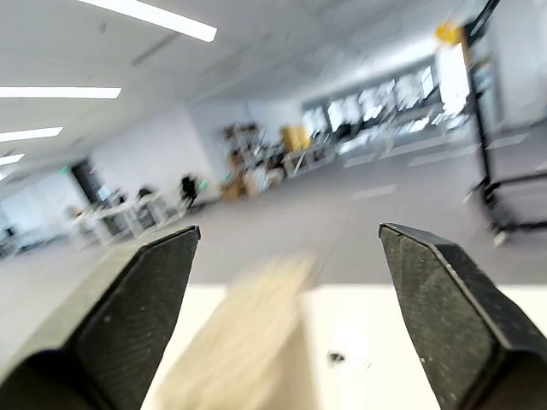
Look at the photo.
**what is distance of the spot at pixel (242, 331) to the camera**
0.397 meters

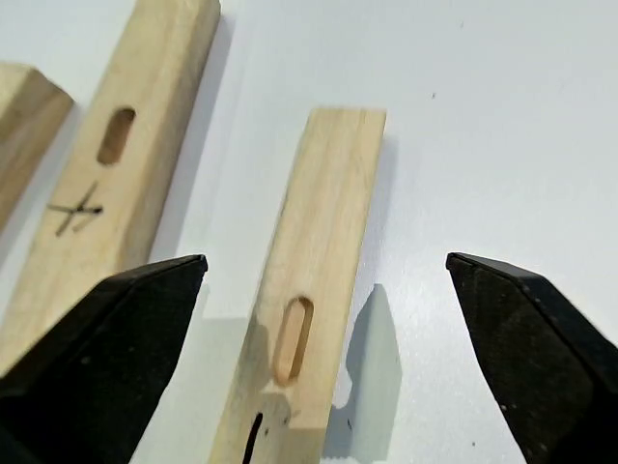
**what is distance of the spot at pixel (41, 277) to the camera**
0.120 meters

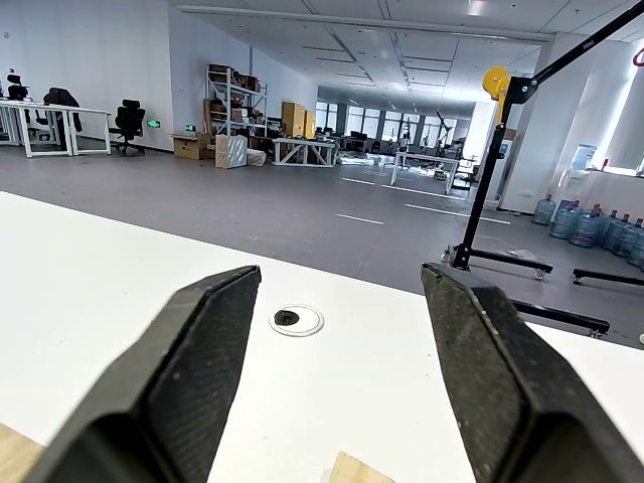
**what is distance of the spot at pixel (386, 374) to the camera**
0.274 meters

